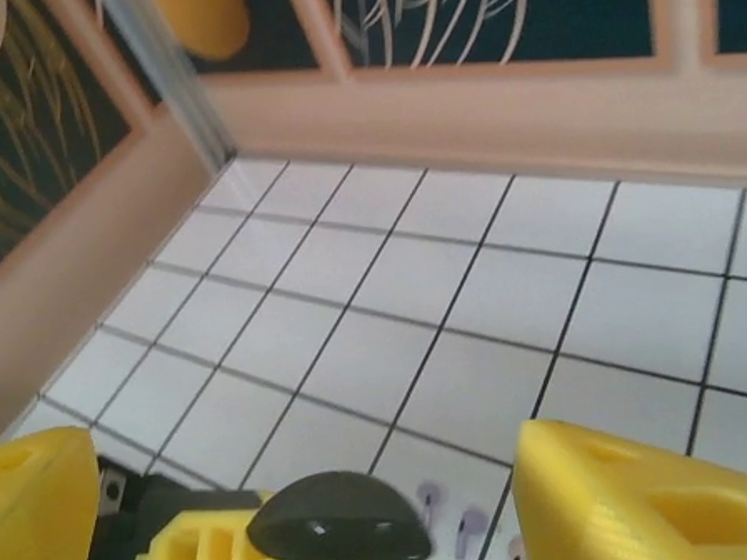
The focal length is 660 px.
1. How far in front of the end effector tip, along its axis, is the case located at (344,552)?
approx. 0.041 m
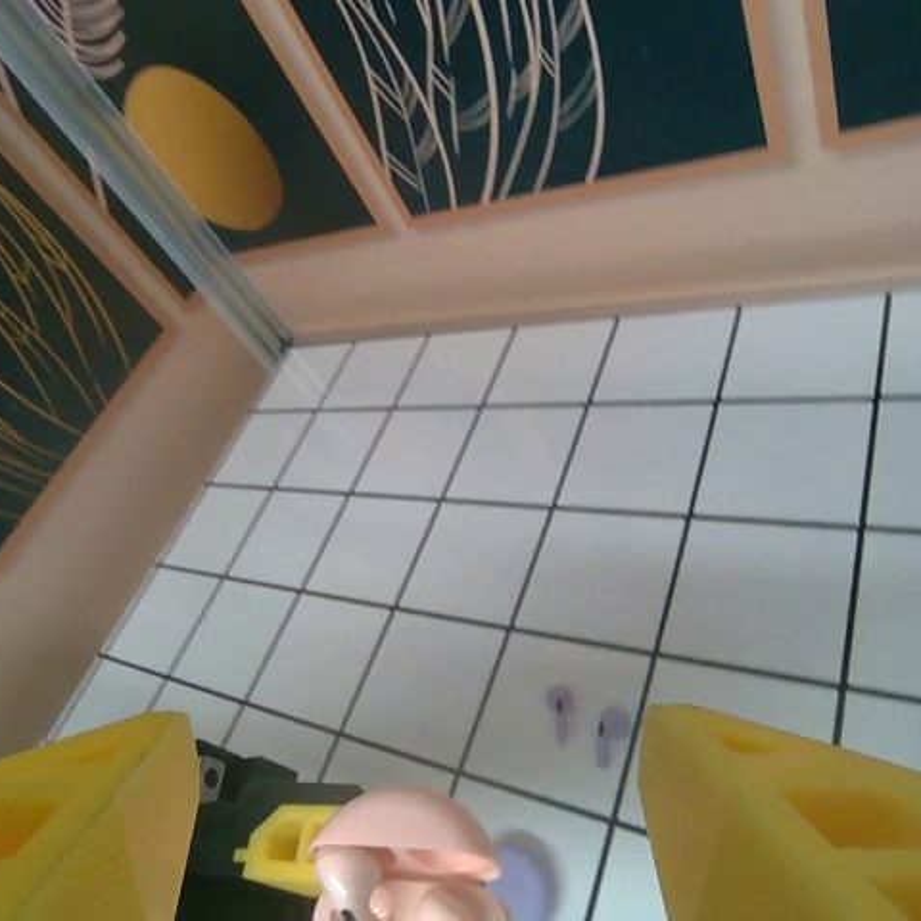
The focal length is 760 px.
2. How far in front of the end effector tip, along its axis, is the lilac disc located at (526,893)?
approx. 0.194 m
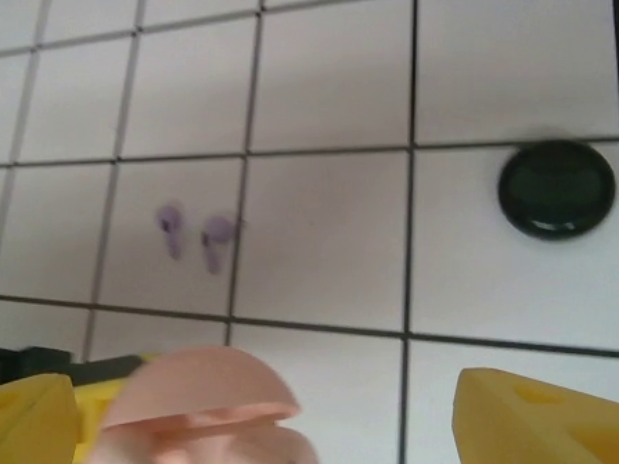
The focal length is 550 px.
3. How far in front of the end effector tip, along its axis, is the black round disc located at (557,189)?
approx. 0.156 m
